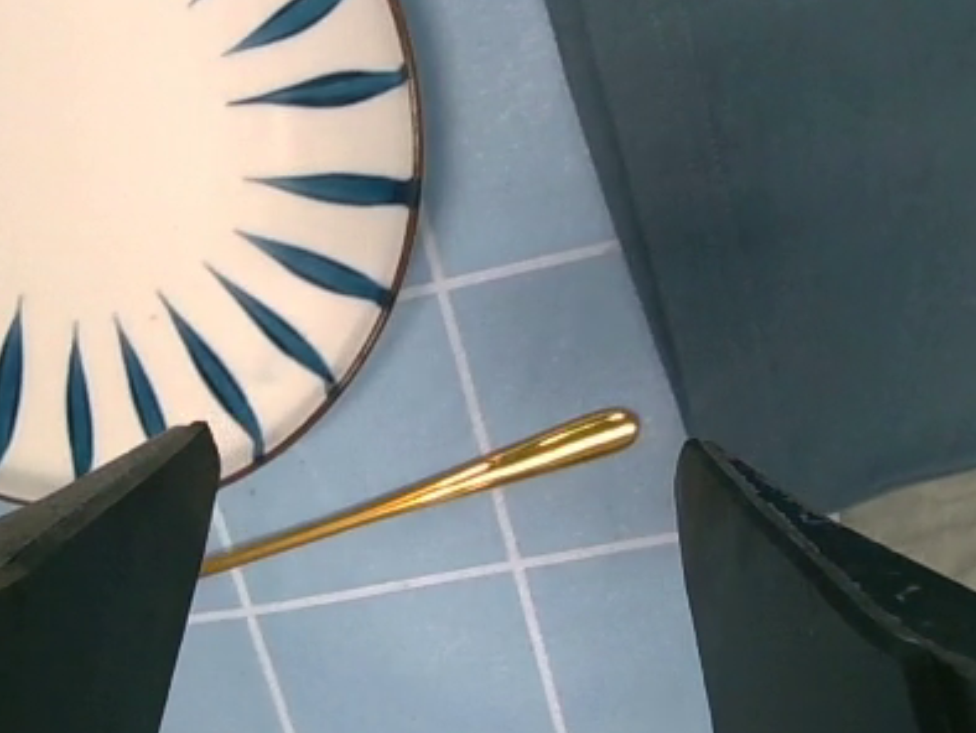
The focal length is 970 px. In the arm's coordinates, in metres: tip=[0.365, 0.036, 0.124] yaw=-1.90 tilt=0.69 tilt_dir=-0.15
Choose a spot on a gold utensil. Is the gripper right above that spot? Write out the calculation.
Gold utensil: at (610, 432)
Spot straight below the gripper: (523, 326)
Error right in the image ≈ 0.024 m
Error up in the image ≈ -0.028 m
Image right, in the arm's axes = (cos(yaw), sin(yaw)) = (cos(-1.90), sin(-1.90)) = (-0.323, -0.946)
Image up, in the arm's axes = (-sin(yaw), cos(yaw)) = (0.946, -0.323)
Move = error right × image right + error up × image up = 0.024 × (-0.323, -0.946) + (-0.028) × (0.946, -0.323) = (-0.034, -0.014) m
Target = tip + move = (0.365, 0.036) + (-0.034, -0.014) = (0.331, 0.022) m
Length of the move = √((-0.034)² + (-0.014)²) = 0.037 m
Lined up (within 0.02 m)? 0.037 ≥ 0.02, so no
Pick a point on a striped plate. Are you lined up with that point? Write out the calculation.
Striped plate: at (58, 105)
Spot straight below the gripper: (523, 326)
Error right in the image ≈ -0.123 m
Error up in the image ≈ 0.056 m
Image right, in the arm's axes = (cos(yaw), sin(yaw)) = (cos(-1.90), sin(-1.90)) = (-0.323, -0.946)
Image up, in the arm's axes = (-sin(yaw), cos(yaw)) = (0.946, -0.323)
Move = error right × image right + error up × image up = -0.123 × (-0.323, -0.946) + 0.056 × (0.946, -0.323) = (0.093, 0.098) m
Target = tip + move = (0.365, 0.036) + (0.093, 0.098) = (0.458, 0.134) m
Length of the move = √(0.093² + 0.098²) = 0.135 m
Lined up (within 0.02 m)? 0.135 ≥ 0.02, so no
